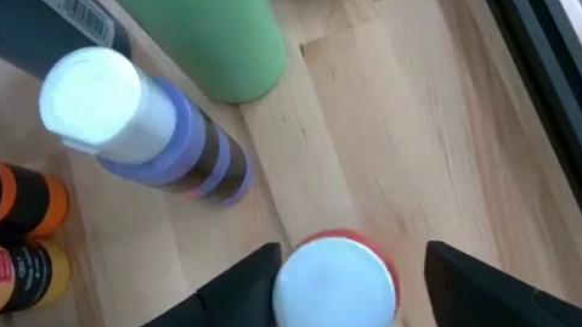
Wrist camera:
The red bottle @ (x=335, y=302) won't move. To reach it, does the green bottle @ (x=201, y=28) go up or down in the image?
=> down
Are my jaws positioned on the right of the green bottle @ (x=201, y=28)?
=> yes
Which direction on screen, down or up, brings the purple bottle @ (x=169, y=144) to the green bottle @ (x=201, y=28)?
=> up
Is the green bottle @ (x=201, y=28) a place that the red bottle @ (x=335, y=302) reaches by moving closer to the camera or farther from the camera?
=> farther
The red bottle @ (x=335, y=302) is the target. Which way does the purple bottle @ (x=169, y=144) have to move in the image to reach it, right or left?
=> right
